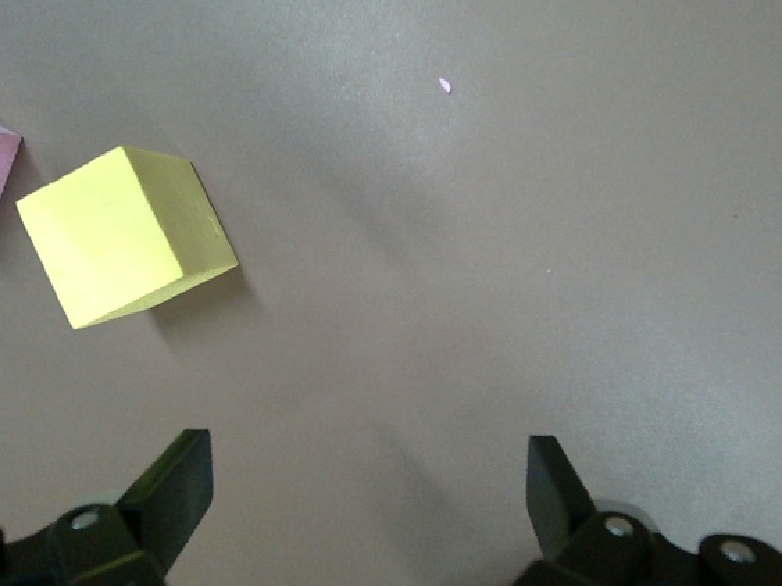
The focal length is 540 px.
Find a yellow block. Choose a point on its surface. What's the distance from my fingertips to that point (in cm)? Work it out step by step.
Where the fingertips would meet: pixel (370, 462), depth ≈ 16.4 cm
Yellow block: pixel (127, 235), depth ≈ 23.4 cm
Forward = object depth - fingertip depth = 23.4 - 16.4 = 7.0 cm
Right of the fingertips ≈ -11.1 cm
Down from the fingertips ≈ -7.2 cm
Straight-line distance = sqrt(forward^2 + right^2 + down^2) = sqrt(7.0^2 + (-11.1)^2 + (-7.2)^2) = 15.0 cm
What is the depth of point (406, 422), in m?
0.288
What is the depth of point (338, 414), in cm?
29.2
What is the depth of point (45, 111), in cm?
29.5
